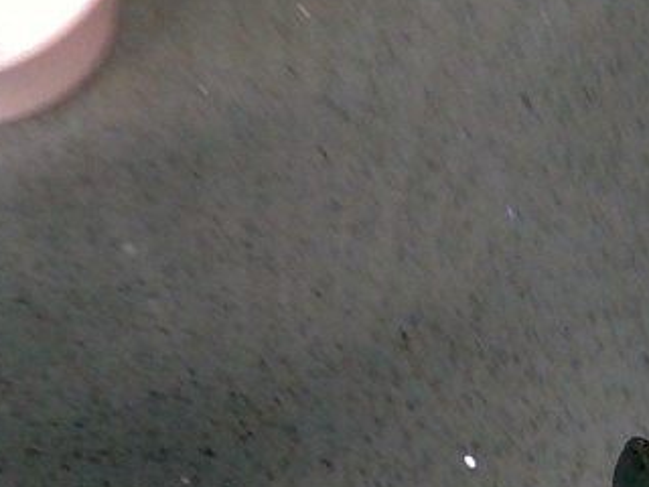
Operator: Say the depth of the surface at (41, 120).
1) 15.2 cm
2) 30.3 cm
Robot: 2) 30.3 cm
Operator: What is the distance between the surface at (416, 169) and the surface at (41, 120), measured point to point?
1) 14.3 cm
2) 9.4 cm
3) 21.6 cm
Robot: 1) 14.3 cm
Operator: How far is the surface at (416, 169) from me, looking through this camera?
1) 29.8 cm
2) 316.1 cm
3) 65.5 cm
4) 143.9 cm
Robot: 1) 29.8 cm
Operator: Camera-wise, the surface at (459, 368) or the surface at (284, 9), which is closer?
1) the surface at (284, 9)
2) the surface at (459, 368)
Robot: 2) the surface at (459, 368)
Operator: Estimate the distance that separates the surface at (31, 230) and the surface at (357, 195).
1) 24.5 cm
2) 11.8 cm
Robot: 2) 11.8 cm
Operator: the camera and the surface at (31, 230) less than 50 cm apart?
1) No
2) Yes
Robot: 2) Yes
Operator: how far is it the surface at (512, 394) to the surface at (459, 368)
1) 3.7 cm
2) 1.8 cm
Robot: 2) 1.8 cm
